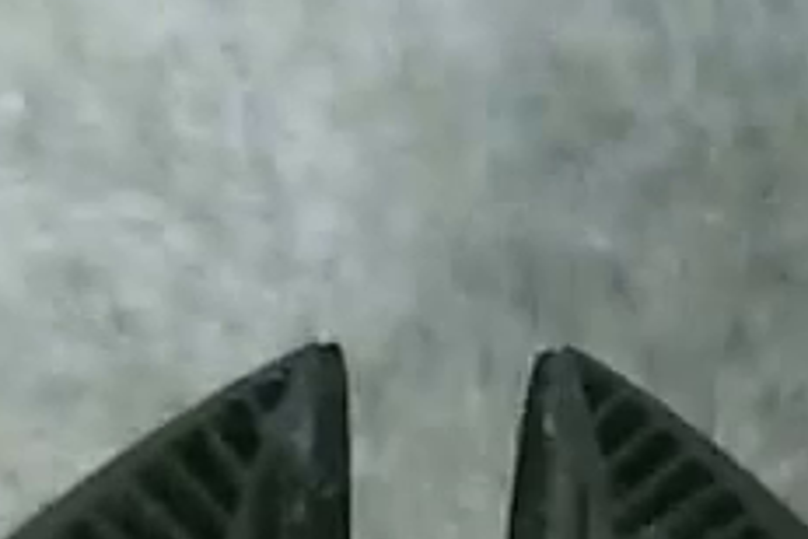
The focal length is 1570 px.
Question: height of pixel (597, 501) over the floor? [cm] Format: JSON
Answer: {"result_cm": 5.1}

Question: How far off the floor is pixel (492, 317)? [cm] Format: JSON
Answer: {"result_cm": 0.0}

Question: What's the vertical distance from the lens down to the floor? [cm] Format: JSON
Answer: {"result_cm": 16.0}

